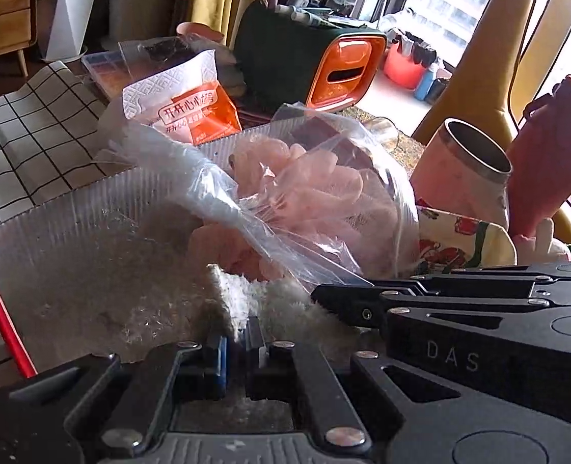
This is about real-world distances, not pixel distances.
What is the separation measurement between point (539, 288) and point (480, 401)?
9.5cm

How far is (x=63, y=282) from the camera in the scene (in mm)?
185

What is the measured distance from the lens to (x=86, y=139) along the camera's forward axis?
0.355 m

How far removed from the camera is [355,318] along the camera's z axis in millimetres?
166

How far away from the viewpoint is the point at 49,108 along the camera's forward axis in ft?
1.244

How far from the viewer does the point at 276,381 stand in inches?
3.71

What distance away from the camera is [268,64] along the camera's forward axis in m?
0.457

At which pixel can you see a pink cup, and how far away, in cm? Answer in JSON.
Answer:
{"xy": [462, 175], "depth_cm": 31.9}

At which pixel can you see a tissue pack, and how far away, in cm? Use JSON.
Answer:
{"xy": [182, 104], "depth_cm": 32.3}

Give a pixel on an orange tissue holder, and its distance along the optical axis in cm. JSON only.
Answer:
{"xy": [345, 69], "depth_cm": 48.0}

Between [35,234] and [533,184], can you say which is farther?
[533,184]

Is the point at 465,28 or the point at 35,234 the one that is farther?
the point at 465,28

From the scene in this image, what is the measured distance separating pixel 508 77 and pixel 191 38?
0.822 metres

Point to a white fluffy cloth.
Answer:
[289, 298]

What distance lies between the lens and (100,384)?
70 millimetres

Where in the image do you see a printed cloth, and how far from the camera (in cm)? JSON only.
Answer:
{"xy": [462, 242], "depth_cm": 21.8}

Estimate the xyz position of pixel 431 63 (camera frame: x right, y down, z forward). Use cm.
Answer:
(100.5, -111.1, 225.0)

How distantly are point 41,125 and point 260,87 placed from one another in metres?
0.283

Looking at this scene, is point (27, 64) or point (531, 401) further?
point (27, 64)

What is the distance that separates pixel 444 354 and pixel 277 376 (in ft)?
0.195

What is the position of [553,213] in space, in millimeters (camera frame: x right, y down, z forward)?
(332, -23, 383)

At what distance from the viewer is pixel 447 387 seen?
0.244 ft
